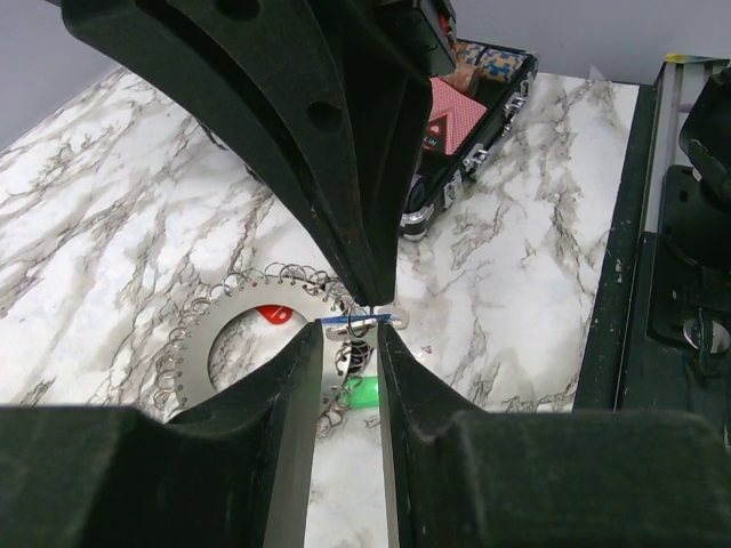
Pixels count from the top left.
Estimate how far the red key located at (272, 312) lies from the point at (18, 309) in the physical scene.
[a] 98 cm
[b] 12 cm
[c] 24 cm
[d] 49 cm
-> c
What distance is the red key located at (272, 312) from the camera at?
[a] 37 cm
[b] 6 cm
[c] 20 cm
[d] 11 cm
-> a
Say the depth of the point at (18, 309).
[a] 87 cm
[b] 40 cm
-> b
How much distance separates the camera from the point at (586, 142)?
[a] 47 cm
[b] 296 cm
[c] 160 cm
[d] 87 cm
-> a
